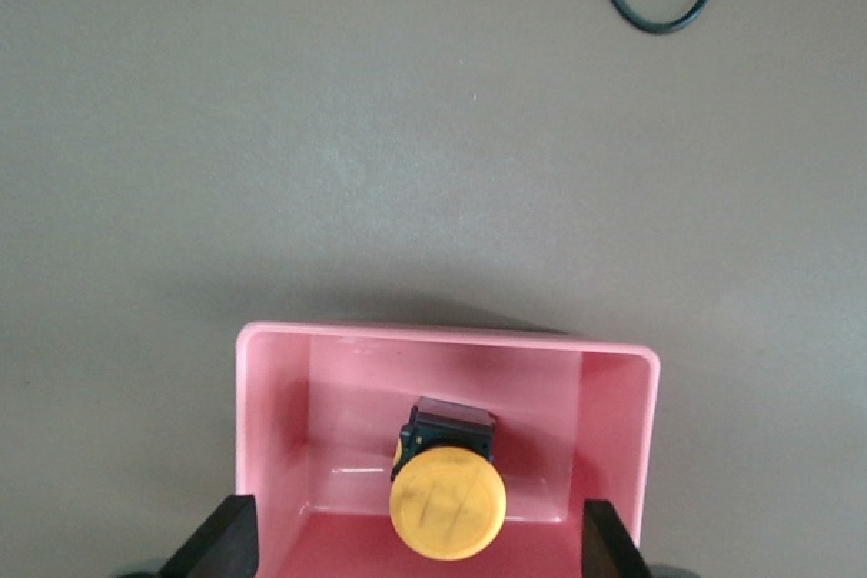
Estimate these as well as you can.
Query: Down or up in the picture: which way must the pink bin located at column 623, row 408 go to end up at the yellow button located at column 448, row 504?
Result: down
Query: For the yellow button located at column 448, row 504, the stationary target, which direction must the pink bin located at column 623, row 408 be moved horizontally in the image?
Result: left
